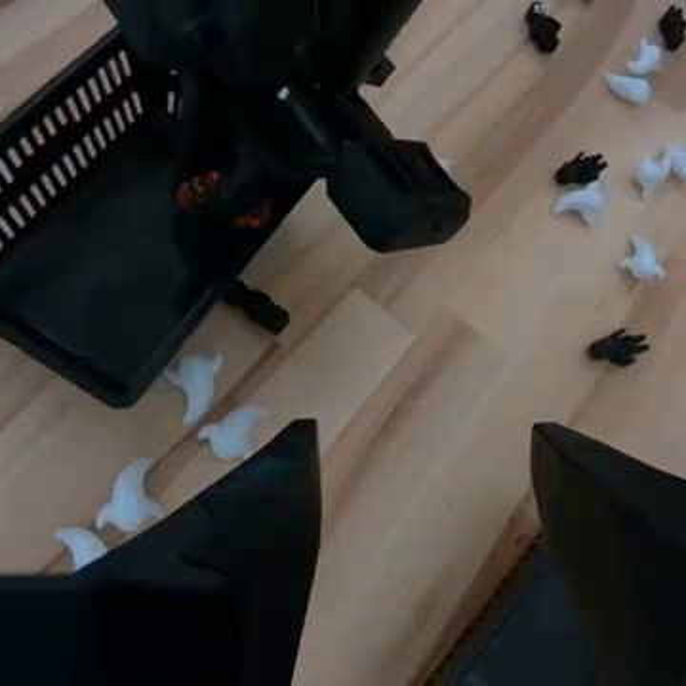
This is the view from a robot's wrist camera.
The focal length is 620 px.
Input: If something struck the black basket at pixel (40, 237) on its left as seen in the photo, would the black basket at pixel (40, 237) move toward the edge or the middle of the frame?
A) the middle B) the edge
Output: A) the middle
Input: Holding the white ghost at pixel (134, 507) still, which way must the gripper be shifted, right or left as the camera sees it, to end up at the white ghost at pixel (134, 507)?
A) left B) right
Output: A) left
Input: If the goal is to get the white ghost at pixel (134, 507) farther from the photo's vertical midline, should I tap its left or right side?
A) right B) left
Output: A) right
